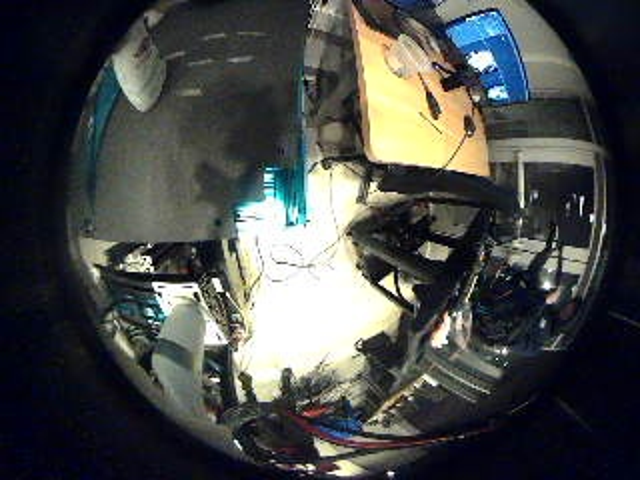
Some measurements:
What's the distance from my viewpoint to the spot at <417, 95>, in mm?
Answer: 359 mm
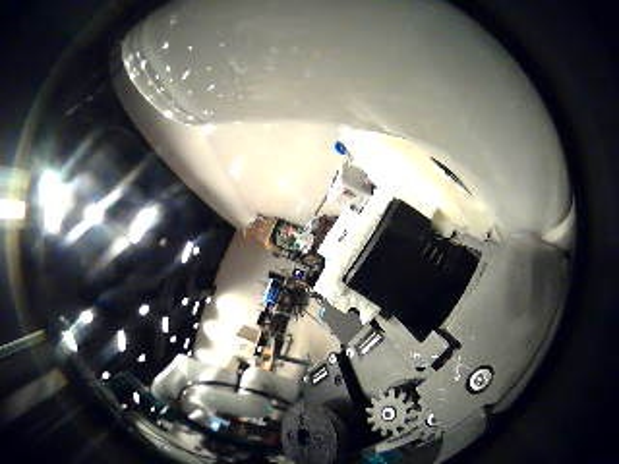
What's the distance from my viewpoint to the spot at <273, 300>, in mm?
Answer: 4269 mm
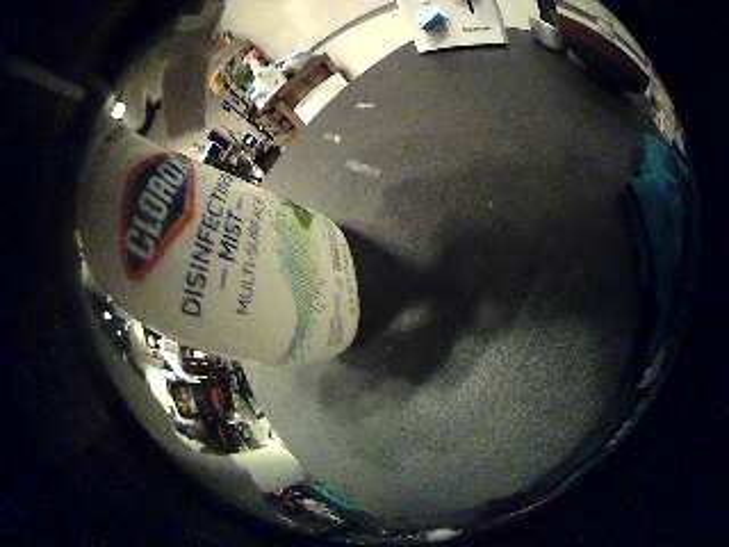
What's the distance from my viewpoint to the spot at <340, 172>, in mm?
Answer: 166 mm
